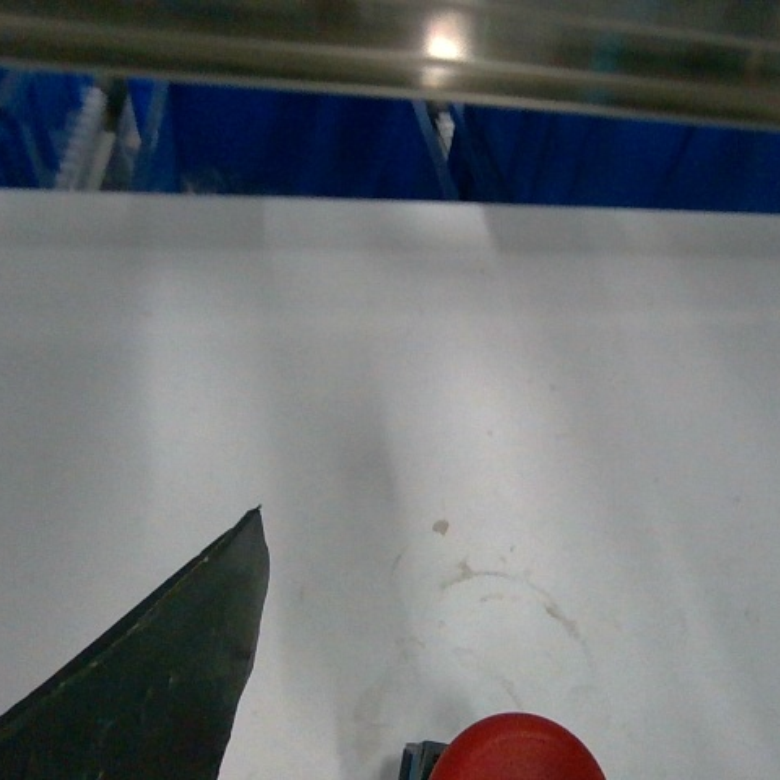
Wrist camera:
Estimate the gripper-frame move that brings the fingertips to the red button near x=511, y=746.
Left: 0.1 cm, then down: 4.8 cm, then back: 0.1 cm.

